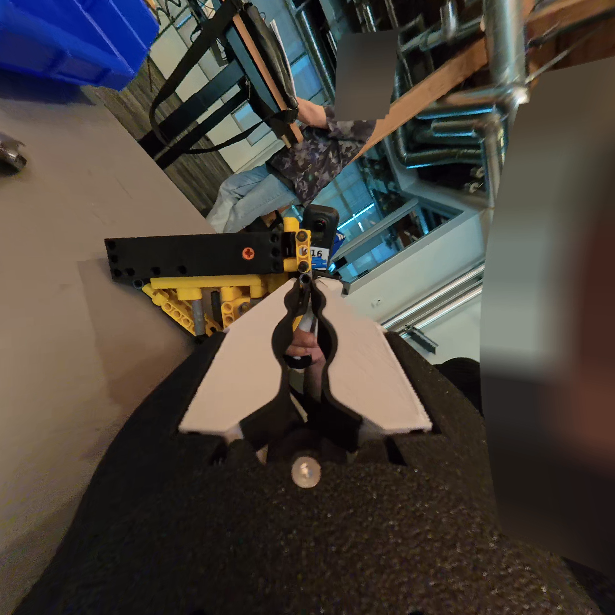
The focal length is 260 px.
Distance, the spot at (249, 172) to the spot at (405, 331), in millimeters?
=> 2096 millimeters
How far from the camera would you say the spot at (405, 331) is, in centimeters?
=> 273.1 centimeters
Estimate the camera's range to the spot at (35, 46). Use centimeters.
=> 15.0 centimeters
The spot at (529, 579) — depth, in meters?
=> 0.039 meters
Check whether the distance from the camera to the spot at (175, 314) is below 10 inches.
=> yes
